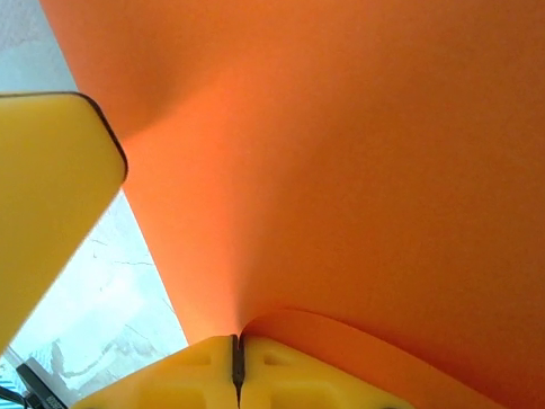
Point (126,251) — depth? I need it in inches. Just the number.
4.7
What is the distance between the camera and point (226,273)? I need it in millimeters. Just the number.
87
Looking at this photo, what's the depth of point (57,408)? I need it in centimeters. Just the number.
39.0
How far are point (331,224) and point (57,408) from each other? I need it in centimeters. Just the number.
42.8
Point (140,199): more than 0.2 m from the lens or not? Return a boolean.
false
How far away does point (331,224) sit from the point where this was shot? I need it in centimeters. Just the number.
6.2
